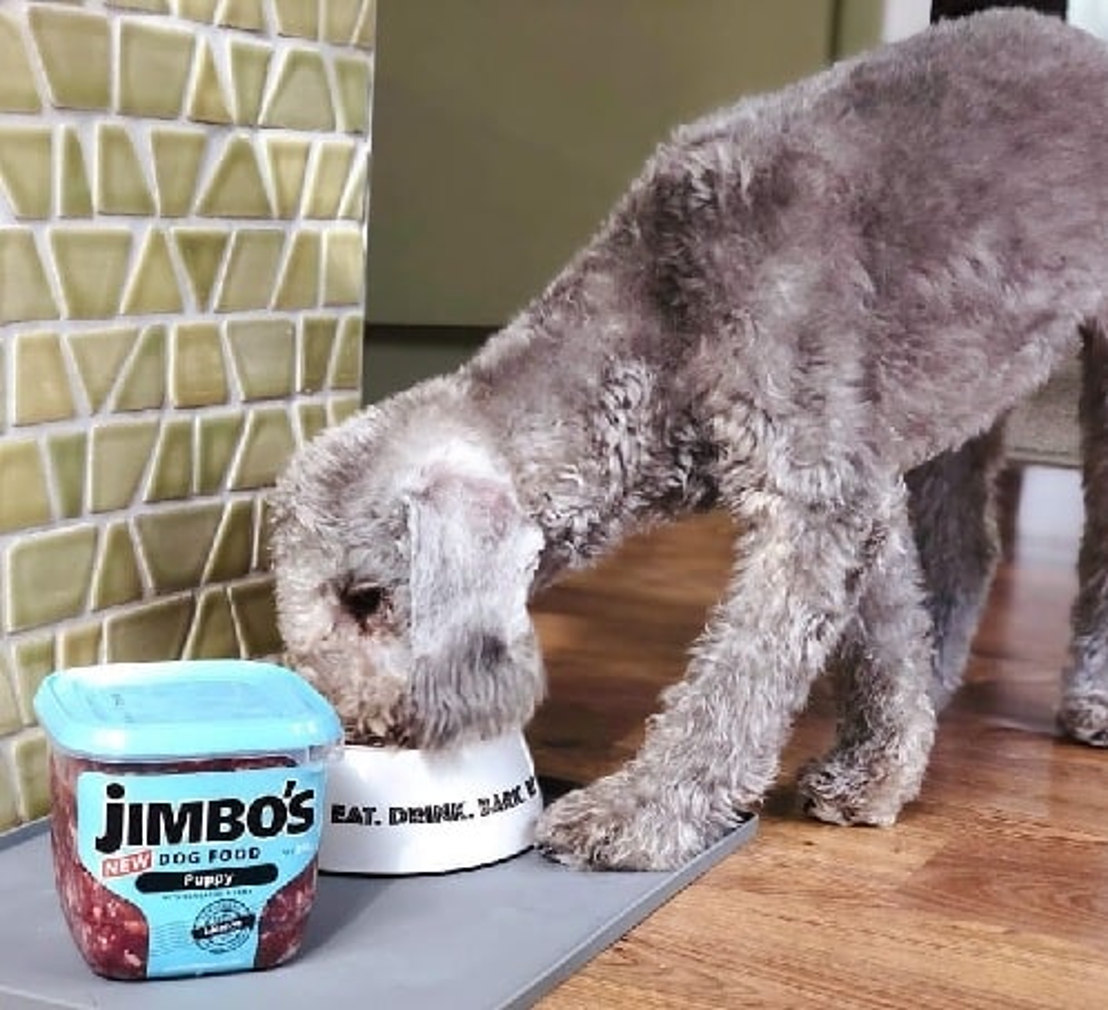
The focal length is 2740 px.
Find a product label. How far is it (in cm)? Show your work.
Pixel: (199, 855)
Opposite edges: (85, 866), (319, 837)
Span in pixels = √((319 - 85)² + (866 - 837)²) = 236 px
Physical span ≈ 9.8 cm
Distance from the camera = focal length · physical span / span in pixels = 2740 · 9.8 / 236 = 113.8 cm
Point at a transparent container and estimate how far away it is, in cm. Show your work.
Pixel: (185, 813)
Opposite edges: (185, 973), (188, 661)
Span in pixels = √((188 - 185)² + (973 - 661)²) = 312 px
Physical span ≈ 13.1 cm
Distance from the camera = focal length · physical span / span in pixels = 2740 · 13.1 / 312 = 115.0 cm
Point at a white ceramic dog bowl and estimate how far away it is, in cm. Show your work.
Pixel: (428, 808)
Opposite edges: (323, 824), (539, 793)
Span in pixels = √((539 - 323)² + (824 - 793)²) = 218 px
Physical span ≈ 10.4 cm
Distance from the camera = focal length · physical span / span in pixels = 2740 · 10.4 / 218 = 130.7 cm
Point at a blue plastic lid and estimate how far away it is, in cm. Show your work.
Pixel: (183, 710)
Opposite edges: (36, 708), (337, 715)
Span in pixels = √((337 - 36)² + (715 - 708)²) = 301 px
Physical span ≈ 12.8 cm
Distance from the camera = focal length · physical span / span in pixels = 2740 · 12.8 / 301 = 116.5 cm
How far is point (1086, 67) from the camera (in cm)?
147.1
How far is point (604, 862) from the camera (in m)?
1.31
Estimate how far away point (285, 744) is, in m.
1.15
